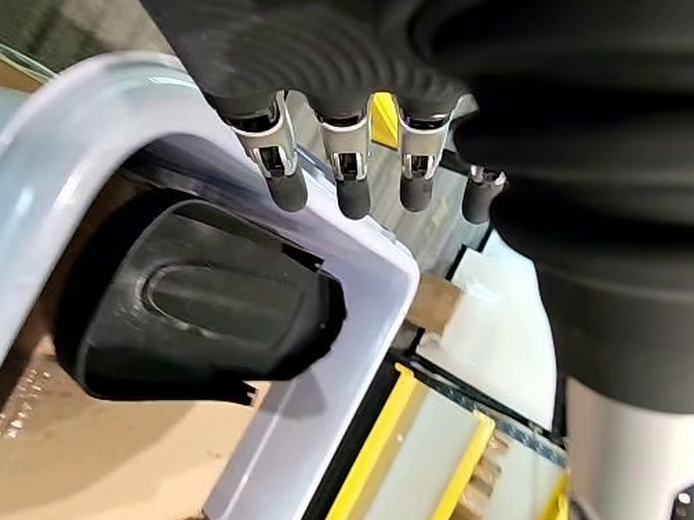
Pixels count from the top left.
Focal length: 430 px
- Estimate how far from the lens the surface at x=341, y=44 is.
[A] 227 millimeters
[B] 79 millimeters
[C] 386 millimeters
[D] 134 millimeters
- B
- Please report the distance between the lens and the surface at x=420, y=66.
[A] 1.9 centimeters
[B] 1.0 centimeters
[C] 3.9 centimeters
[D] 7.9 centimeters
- D
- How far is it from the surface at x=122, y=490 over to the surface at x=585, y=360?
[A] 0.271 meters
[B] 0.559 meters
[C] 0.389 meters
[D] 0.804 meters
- C
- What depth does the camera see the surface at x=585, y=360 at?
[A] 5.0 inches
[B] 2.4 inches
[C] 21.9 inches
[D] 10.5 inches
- B
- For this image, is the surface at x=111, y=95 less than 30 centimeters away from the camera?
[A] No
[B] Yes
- B
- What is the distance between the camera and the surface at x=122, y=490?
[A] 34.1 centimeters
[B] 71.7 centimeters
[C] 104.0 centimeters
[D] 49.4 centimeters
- A
